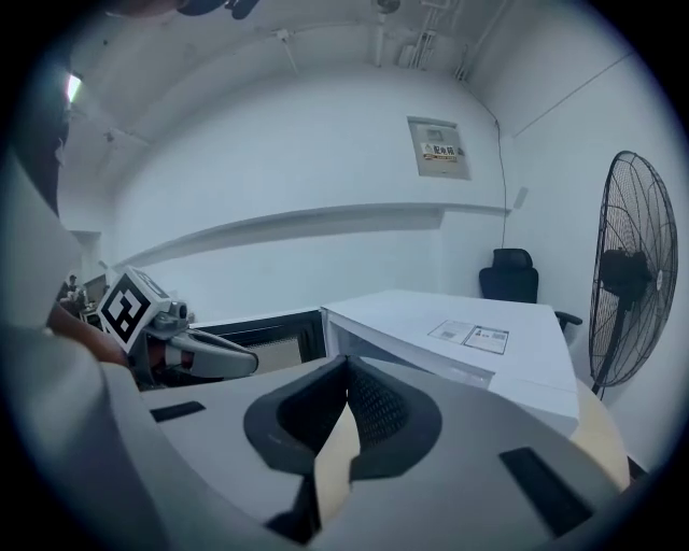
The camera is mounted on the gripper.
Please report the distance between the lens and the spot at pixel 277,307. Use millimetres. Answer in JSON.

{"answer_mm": 1239}

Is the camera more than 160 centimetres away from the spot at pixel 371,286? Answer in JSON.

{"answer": false}

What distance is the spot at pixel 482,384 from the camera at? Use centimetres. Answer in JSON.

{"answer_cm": 10.9}

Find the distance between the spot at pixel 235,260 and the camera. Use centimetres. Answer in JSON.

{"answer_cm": 121.5}

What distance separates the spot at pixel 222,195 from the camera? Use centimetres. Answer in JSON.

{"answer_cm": 103.3}

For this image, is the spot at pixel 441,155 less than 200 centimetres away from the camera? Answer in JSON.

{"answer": true}

